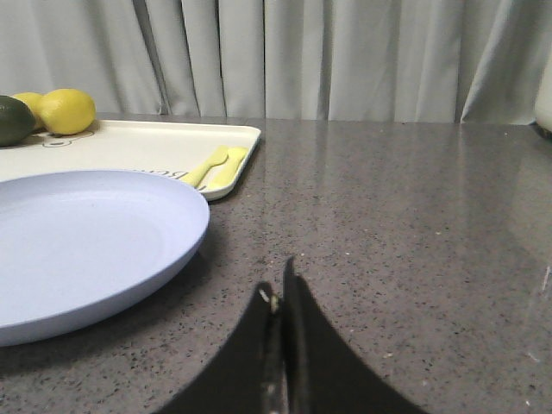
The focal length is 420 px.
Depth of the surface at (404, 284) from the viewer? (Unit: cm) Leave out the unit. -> 29.0
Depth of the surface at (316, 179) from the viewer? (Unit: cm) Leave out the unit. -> 47.6
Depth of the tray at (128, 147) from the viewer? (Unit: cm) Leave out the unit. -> 57.4
